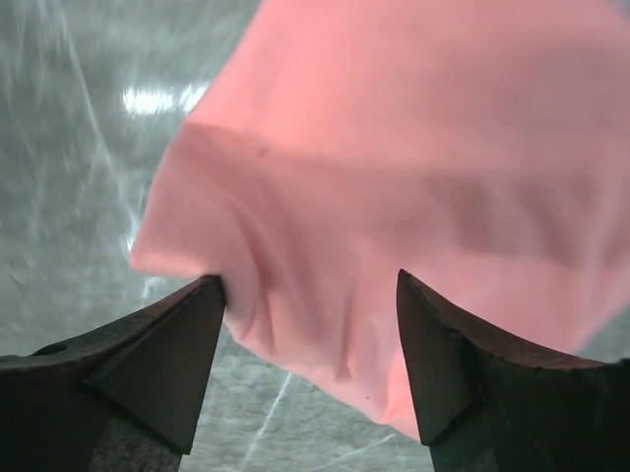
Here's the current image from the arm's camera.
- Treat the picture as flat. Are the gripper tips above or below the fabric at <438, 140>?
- Below
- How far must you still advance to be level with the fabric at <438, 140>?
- 6.7cm
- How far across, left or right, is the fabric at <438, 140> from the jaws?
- Right 5.8cm
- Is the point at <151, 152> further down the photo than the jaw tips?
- No
